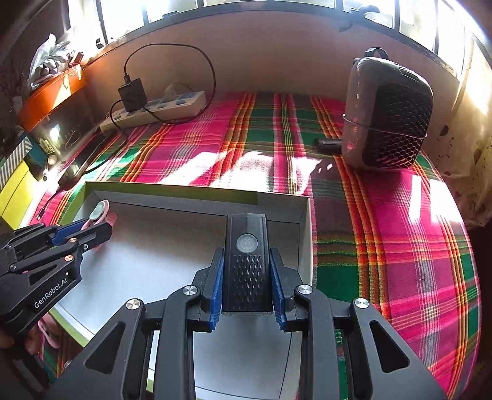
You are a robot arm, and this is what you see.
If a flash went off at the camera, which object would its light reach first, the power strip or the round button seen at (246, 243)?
The round button.
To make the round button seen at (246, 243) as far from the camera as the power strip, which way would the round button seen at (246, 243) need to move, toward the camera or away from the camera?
Away from the camera.
